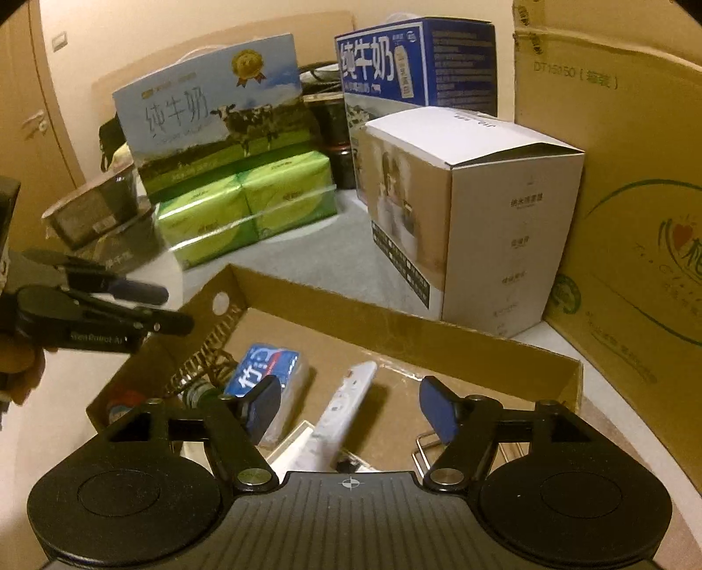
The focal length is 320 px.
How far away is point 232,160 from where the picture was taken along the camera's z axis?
43.8 cm

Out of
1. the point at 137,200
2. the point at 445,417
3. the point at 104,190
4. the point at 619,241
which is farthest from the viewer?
the point at 137,200

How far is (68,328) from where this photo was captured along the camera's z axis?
127mm

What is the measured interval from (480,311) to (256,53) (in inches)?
17.21

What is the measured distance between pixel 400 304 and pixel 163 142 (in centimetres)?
39.8

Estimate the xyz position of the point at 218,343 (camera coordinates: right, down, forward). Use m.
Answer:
(-0.139, 0.043, 0.326)

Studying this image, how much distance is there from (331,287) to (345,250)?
0.075 meters

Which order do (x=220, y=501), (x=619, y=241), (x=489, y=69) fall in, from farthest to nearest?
(x=489, y=69) > (x=619, y=241) > (x=220, y=501)

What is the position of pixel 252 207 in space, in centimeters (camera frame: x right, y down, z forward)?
(-13.7, -13.6, 43.6)

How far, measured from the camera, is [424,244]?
0.693 feet

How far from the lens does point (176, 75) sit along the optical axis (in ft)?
1.057

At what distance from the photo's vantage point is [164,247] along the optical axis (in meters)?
0.522

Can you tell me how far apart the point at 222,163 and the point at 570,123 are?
44.4cm

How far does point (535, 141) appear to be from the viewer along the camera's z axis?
0.164 m

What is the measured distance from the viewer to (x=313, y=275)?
397 millimetres

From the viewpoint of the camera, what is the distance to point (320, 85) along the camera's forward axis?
3.458 ft

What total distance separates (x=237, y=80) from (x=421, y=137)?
0.336m

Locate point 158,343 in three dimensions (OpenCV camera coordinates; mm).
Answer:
(-177, 37, 266)

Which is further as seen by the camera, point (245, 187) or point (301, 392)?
point (245, 187)

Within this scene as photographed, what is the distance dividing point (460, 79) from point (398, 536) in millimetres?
335

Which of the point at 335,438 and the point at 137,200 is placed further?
the point at 137,200

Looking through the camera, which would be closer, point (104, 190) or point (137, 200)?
point (104, 190)

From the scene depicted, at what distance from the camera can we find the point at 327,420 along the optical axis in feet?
0.745
